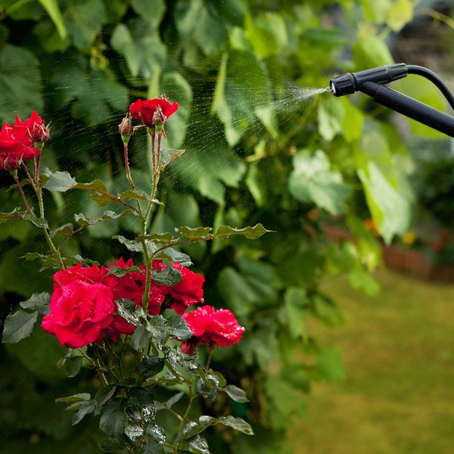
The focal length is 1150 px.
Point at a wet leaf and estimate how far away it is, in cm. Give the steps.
Pixel: (113, 418)
Edges: (111, 436), (115, 399)
Span in the image = sqrt((115 - 111)**2 + (436 - 399)**2) = 37 px
Real span ~ 4.2 cm
Depth = focal length * real span / span in the image = 1150 * 4.2 / 37 = 130.5 cm
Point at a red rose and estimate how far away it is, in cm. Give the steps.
Pixel: (79, 312)
Edges: (50, 333), (110, 290)
Span in the image = sqrt((110 - 50)**2 + (333 - 290)**2) = 74 px
Real span ~ 8.3 cm
Depth = focal length * real span / span in the image = 1150 * 8.3 / 74 = 129.0 cm
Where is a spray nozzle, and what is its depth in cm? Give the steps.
Pixel: (365, 76)
Edges: (330, 87), (407, 68)
Span in the image = sqrt((407 - 330)**2 + (87 - 68)**2) = 79 px
Real span ~ 9.4 cm
Depth = focal length * real span / span in the image = 1150 * 9.4 / 79 = 136.8 cm
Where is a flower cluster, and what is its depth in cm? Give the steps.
Pixel: (101, 296)
Edges: (43, 318), (203, 281)
Span in the image = sqrt((203 - 43)**2 + (318 - 281)**2) = 164 px
Real span ~ 18.6 cm
Depth = focal length * real span / span in the image = 1150 * 18.6 / 164 = 130.4 cm
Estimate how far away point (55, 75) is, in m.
2.024
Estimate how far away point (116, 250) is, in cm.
186.2
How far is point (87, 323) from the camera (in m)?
1.275
